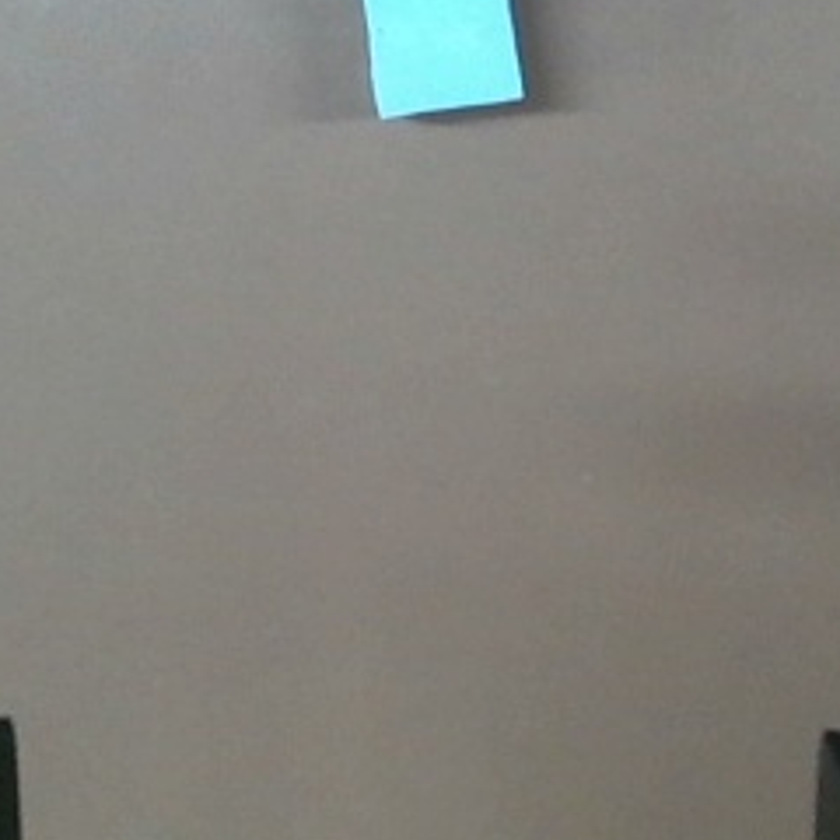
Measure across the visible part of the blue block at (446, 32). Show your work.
Actual span ≈ 5.7 cm
Edges: (370, 42), (513, 24)
Span in pixels = √((513 - 370)² + (42 - 24)²) = 144 px
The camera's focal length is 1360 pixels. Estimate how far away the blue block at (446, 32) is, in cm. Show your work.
Depth = focal length · actual span / span in pixels = 1360 · 5.7 / 144 = 53.8 cm
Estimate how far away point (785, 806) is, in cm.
66.3
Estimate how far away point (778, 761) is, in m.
0.66
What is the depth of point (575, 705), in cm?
65.6
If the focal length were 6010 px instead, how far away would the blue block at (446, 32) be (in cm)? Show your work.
Depth = focal length · actual span / span in pixels = 6010 · 5.7 / 144 = 237.9 cm
